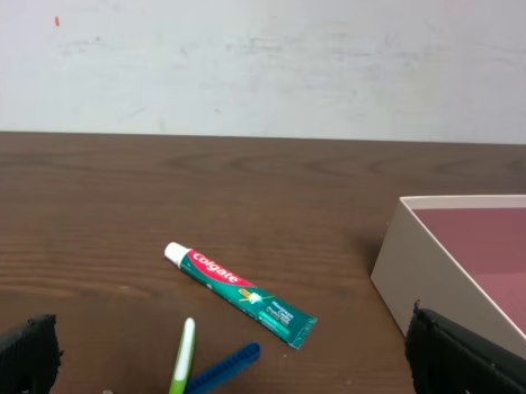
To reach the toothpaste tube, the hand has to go right.
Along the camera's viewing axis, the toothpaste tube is 0.30 m out.
